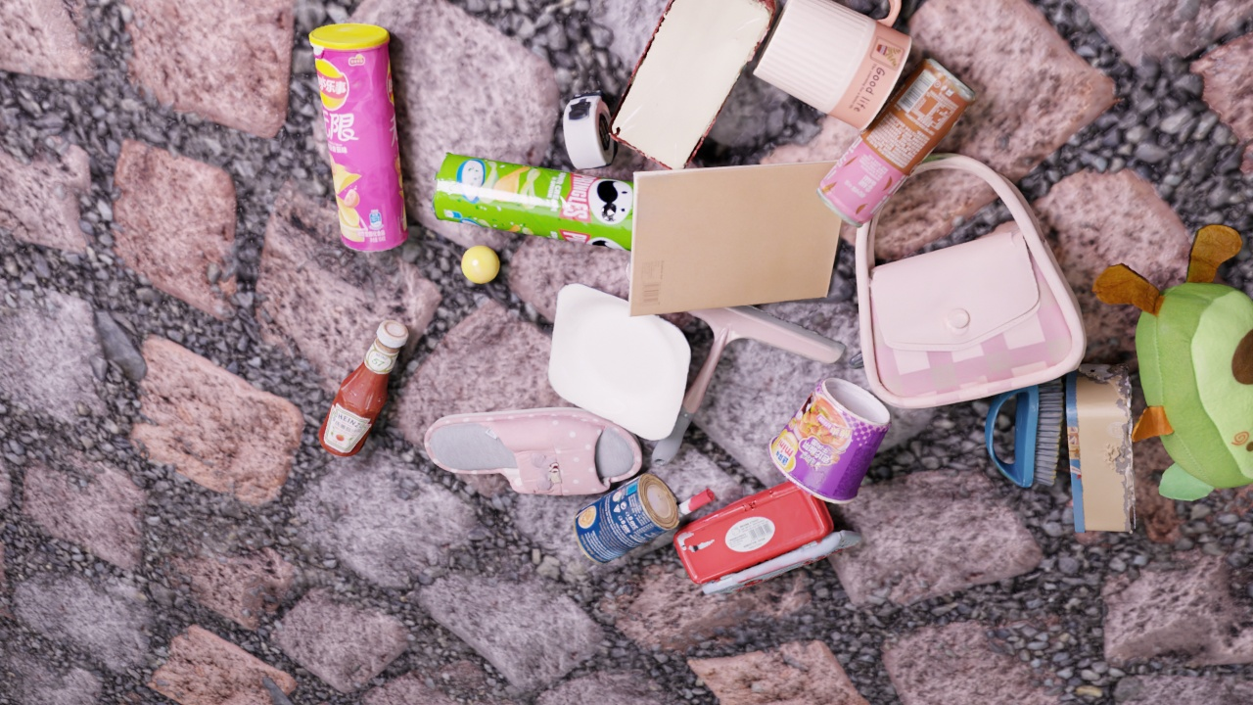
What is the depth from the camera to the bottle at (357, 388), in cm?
107.1
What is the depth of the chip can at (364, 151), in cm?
88.7
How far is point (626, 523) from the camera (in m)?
1.060
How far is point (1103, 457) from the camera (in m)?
0.884
